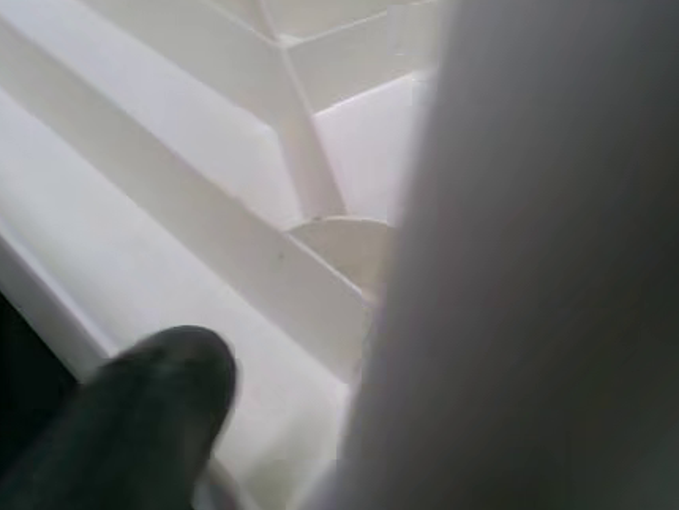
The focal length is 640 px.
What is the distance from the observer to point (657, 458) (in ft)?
0.289

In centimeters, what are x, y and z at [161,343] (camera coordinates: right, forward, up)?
(-2.4, 8.6, -1.2)

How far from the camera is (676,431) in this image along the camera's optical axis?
0.090 metres

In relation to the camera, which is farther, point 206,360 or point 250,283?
point 250,283

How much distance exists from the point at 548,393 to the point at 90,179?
127 mm

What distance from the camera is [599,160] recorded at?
101mm

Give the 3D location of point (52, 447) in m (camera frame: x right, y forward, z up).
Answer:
(-0.029, 0.064, -0.020)

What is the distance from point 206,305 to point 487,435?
7.2cm

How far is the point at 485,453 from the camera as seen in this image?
3.60 inches

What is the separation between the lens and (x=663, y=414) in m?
0.091

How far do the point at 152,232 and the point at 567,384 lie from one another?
0.105 metres

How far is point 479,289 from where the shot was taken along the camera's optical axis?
0.117 metres

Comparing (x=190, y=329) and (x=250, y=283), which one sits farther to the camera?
(x=250, y=283)

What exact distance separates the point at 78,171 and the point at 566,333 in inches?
5.07

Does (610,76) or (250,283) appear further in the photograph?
(250,283)

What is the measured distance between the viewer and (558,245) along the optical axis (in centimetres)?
10.3

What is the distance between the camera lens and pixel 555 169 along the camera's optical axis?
106 mm

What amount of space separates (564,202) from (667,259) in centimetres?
1.7

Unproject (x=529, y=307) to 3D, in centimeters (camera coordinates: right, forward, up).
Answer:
(3.1, 10.6, -0.9)

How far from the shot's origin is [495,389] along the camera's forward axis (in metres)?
0.102
